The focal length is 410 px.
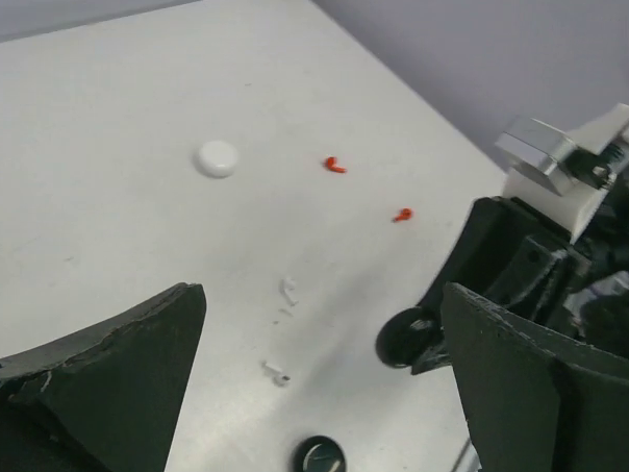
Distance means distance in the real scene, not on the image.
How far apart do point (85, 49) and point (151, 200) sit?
244 mm

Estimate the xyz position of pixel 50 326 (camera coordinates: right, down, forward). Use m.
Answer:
(-0.231, 0.079, 0.355)

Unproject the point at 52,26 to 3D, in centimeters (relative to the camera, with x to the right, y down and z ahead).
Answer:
(-34.3, -27.4, 53.7)

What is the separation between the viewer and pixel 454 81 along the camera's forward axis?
0.723 metres

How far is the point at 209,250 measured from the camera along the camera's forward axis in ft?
1.454

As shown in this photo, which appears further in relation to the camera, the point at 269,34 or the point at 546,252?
the point at 269,34

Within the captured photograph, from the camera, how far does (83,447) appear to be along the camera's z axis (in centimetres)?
7.8

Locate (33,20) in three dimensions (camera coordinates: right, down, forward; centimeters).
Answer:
(-35.3, -27.1, 51.8)

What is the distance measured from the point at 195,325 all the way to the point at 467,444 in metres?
0.404

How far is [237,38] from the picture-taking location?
0.645 meters

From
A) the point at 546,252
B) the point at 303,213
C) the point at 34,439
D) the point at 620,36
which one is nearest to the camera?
the point at 34,439

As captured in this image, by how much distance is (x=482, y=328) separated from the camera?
4.23 inches

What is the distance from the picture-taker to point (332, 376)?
41.7 cm

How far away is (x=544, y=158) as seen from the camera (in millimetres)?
225

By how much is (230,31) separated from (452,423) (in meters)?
0.632

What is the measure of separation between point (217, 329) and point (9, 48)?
422 mm

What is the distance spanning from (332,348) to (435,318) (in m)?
0.176

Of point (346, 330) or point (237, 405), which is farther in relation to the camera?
point (346, 330)

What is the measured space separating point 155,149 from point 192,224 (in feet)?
0.359

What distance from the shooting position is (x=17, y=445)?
63 millimetres

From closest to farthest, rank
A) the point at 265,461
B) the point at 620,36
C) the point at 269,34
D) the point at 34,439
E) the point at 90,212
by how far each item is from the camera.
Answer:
1. the point at 34,439
2. the point at 265,461
3. the point at 90,212
4. the point at 620,36
5. the point at 269,34

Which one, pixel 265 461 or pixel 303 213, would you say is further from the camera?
pixel 303 213

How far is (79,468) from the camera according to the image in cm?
7.8
